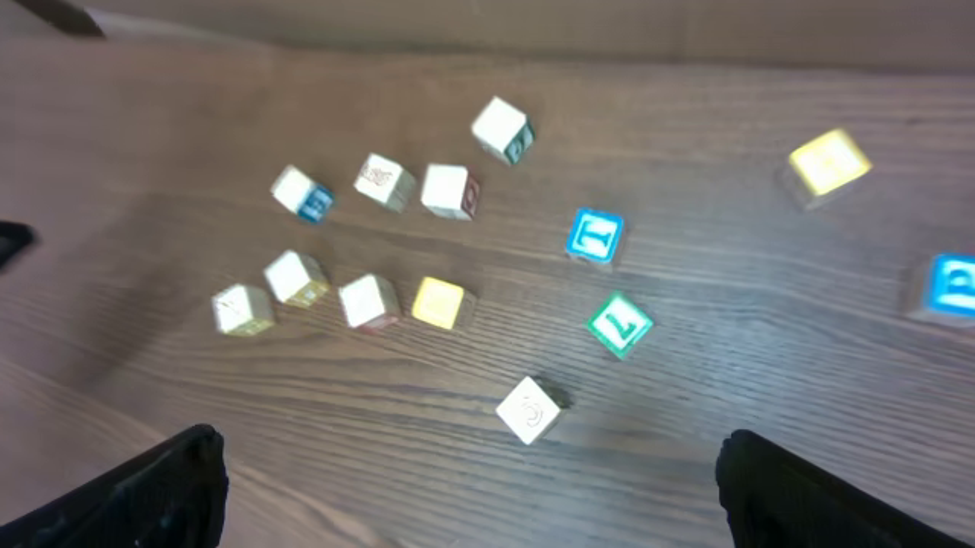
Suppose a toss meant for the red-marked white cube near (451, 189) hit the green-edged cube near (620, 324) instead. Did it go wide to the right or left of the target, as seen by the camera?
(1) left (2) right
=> (2) right
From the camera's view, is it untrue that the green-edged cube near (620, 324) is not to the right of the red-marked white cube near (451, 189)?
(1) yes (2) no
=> (1) yes
